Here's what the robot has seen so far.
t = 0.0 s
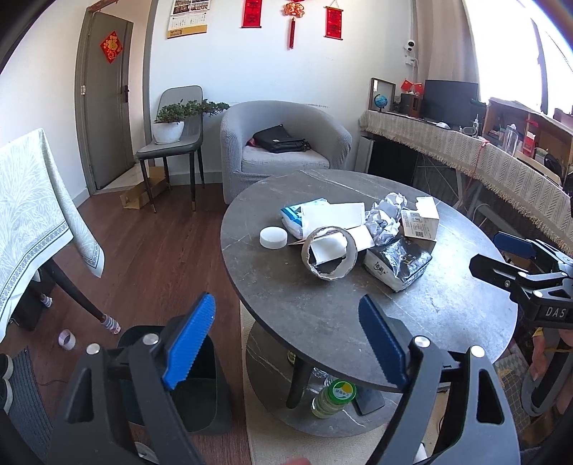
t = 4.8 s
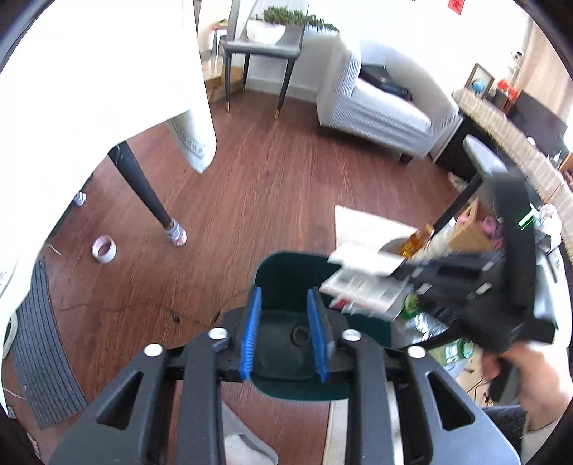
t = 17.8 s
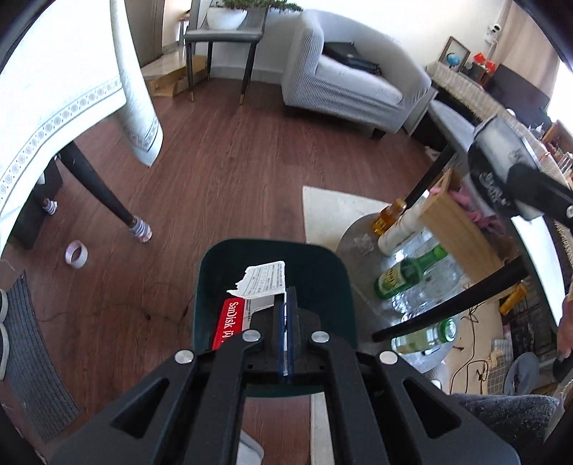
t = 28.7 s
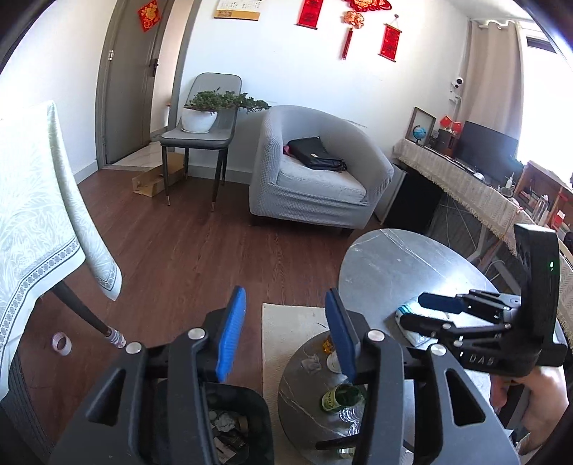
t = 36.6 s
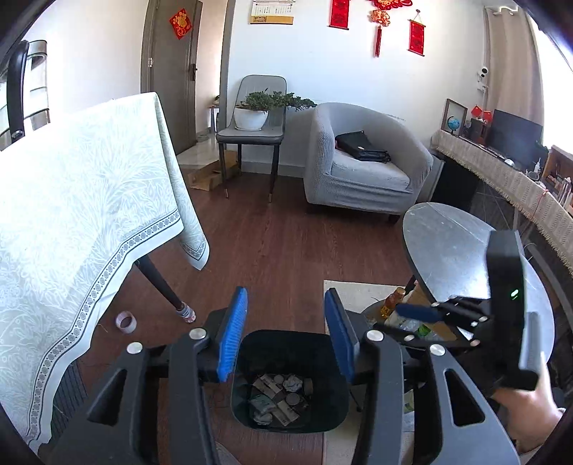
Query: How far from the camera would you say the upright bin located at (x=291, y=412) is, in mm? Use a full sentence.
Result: The depth of the upright bin located at (x=291, y=412) is 479 millimeters.
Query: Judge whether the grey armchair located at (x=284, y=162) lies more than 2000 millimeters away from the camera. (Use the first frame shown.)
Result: No.
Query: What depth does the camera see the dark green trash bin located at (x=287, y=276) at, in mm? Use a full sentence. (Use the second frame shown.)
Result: The image puts the dark green trash bin located at (x=287, y=276) at a depth of 402 millimeters.
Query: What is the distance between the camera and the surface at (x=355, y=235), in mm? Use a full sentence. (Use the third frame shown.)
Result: From the lens, the surface at (x=355, y=235) is about 559 millimeters away.
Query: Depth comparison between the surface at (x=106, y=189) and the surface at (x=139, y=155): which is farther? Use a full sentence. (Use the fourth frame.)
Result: Of the surface at (x=106, y=189) and the surface at (x=139, y=155), the more distant from the viewpoint is the surface at (x=139, y=155).
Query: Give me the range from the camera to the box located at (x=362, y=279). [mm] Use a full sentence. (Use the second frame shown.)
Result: The box located at (x=362, y=279) sits 205 millimeters from the camera.
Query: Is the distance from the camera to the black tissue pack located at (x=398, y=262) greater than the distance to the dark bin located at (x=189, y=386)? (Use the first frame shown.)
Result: No.
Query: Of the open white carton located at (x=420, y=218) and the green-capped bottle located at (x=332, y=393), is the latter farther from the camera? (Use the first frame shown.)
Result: Yes.
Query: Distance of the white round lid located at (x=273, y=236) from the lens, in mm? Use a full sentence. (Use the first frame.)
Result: The image puts the white round lid located at (x=273, y=236) at a depth of 241 millimeters.
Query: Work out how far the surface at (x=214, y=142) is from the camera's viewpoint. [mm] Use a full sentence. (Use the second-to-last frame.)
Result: The scene depth at the surface at (x=214, y=142) is 1021 millimeters.
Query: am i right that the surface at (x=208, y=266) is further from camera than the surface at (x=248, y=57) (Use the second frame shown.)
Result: No.
